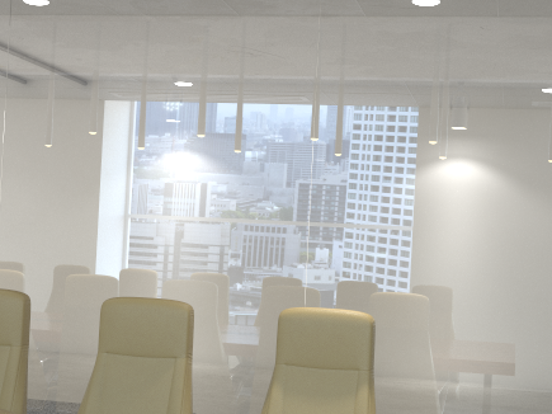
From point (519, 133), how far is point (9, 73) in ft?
10.5

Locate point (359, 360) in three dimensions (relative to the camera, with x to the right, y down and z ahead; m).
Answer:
(0.37, 0.67, 4.90)

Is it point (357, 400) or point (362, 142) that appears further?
point (362, 142)

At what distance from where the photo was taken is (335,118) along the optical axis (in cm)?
672

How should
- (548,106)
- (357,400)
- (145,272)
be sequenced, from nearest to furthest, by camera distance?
(357,400) < (548,106) < (145,272)

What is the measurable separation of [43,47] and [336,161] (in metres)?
2.02

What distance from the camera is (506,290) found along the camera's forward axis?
6458 millimetres

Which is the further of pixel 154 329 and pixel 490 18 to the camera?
pixel 490 18

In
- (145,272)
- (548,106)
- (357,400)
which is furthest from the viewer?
(145,272)

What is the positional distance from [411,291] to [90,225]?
2030 mm

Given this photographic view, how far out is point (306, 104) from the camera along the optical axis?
6.76 meters

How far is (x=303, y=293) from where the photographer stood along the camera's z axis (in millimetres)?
6697

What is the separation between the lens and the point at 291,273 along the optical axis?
22.1 feet

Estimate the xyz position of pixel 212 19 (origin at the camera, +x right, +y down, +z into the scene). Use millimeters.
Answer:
(-388, -1142, 6903)

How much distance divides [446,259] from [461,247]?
11 centimetres

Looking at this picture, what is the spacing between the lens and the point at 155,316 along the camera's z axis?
5025 mm

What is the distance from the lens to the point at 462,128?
656 cm

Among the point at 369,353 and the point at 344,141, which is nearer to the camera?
the point at 369,353

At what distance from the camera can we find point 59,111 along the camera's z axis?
708 centimetres

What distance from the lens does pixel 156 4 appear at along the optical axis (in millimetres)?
6984

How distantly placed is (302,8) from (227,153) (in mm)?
976

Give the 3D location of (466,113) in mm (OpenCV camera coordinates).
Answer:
(1102, -539, 6558)

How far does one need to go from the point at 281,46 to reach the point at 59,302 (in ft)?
6.90
